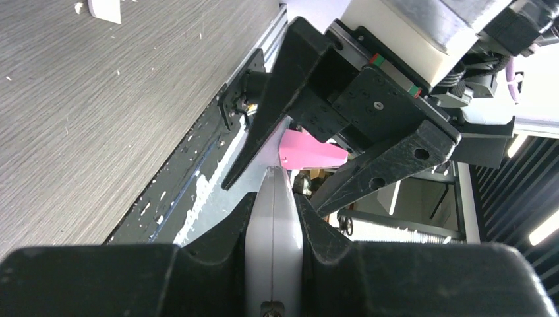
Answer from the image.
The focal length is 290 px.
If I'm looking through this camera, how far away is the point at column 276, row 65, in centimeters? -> about 15.4 cm
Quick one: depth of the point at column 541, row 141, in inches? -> about 131.9 in
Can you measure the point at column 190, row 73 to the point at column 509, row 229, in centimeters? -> about 447.7 cm
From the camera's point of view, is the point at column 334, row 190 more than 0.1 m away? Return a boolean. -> true
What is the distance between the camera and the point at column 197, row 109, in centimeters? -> about 42.9 cm
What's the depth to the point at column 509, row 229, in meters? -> about 3.542 m
